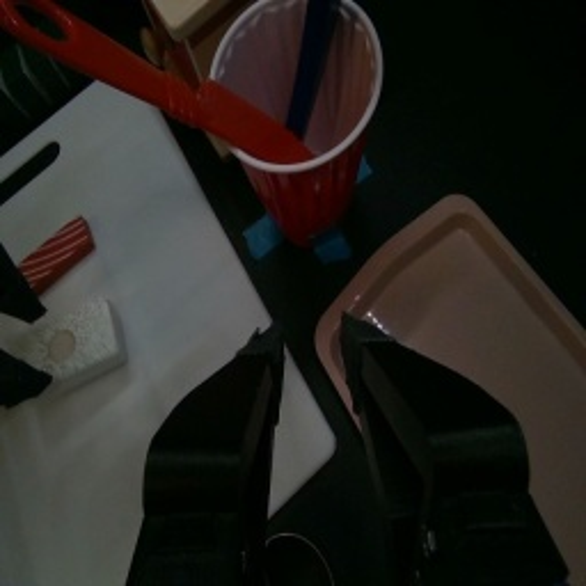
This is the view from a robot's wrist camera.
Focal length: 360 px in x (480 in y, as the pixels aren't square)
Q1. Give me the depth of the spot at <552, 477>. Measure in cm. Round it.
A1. 20 centimeters

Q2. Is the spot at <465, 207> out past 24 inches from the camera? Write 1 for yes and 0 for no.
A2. 0

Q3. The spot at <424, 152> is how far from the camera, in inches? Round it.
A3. 11 inches

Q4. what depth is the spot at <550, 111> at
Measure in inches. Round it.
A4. 11 inches

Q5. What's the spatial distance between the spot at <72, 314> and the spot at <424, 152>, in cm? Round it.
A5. 29 centimeters

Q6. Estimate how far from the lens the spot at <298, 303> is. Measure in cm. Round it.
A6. 26 centimeters

